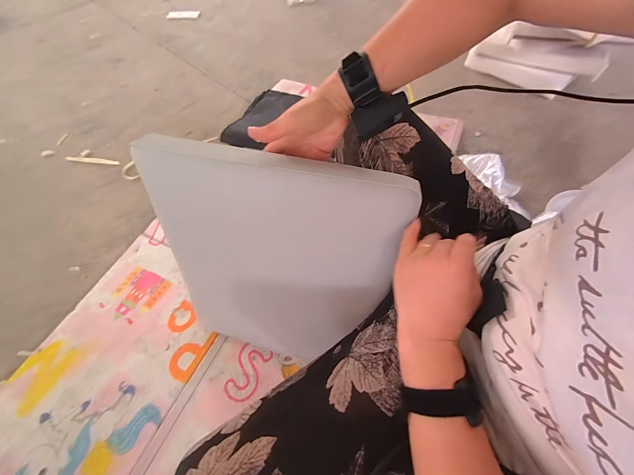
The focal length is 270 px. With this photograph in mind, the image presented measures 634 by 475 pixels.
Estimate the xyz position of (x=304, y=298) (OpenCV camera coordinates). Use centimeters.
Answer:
(-2.1, 10.7, 46.9)

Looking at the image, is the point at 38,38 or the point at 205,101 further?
the point at 38,38

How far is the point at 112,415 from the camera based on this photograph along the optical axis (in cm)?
56.8

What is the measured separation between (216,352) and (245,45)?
143.7cm

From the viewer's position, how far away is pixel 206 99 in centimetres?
118.8

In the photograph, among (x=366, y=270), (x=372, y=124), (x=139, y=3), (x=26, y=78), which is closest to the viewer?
(x=372, y=124)

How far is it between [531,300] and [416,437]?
0.16m

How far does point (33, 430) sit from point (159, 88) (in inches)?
50.42

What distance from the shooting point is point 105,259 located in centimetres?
78.6

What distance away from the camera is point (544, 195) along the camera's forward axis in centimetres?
85.6

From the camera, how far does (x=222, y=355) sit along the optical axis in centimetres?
63.2

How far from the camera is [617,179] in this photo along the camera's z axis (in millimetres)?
191

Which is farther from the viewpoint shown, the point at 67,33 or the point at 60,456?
the point at 67,33

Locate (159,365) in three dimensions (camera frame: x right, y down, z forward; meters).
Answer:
(-0.359, 0.293, 0.610)

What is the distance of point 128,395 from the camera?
585mm

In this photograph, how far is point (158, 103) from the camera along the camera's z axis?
1182 millimetres

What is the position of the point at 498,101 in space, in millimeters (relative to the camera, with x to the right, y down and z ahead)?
(715, -535, 1057)

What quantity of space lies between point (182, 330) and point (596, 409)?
0.70 metres

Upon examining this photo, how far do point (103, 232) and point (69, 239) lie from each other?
0.11m

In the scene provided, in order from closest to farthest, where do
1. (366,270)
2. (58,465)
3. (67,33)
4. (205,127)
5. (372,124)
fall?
(372,124)
(366,270)
(58,465)
(205,127)
(67,33)

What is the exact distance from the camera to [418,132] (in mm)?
396

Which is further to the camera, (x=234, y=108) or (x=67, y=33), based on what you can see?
(x=67, y=33)

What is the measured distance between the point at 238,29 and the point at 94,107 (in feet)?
2.73
